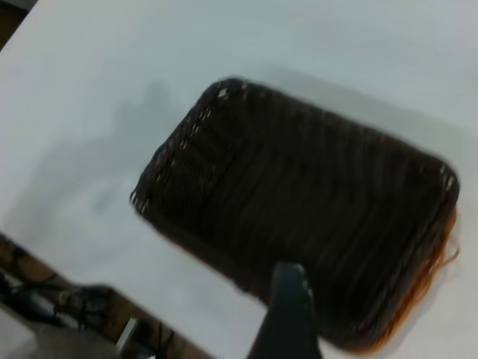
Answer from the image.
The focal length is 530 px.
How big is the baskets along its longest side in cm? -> 32.3
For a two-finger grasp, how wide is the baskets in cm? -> 20.4
